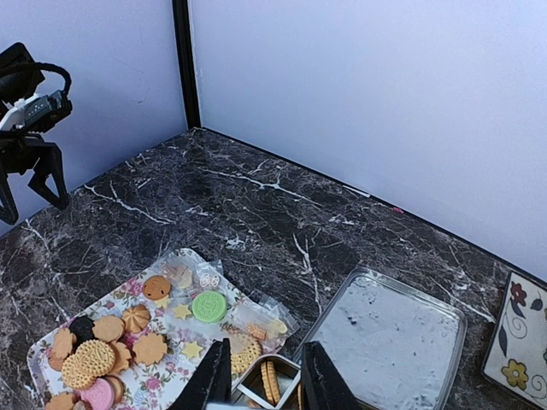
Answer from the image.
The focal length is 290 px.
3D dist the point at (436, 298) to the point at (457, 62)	347 mm
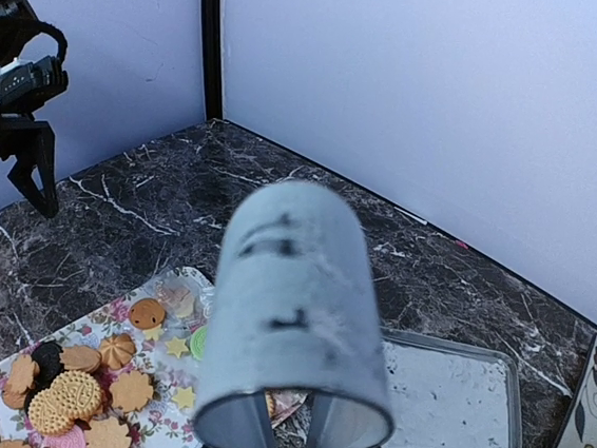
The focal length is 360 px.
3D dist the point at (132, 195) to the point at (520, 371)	591 mm
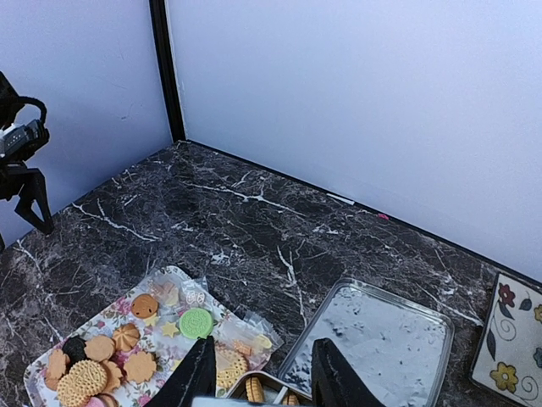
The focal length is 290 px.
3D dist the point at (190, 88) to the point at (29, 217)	533 mm
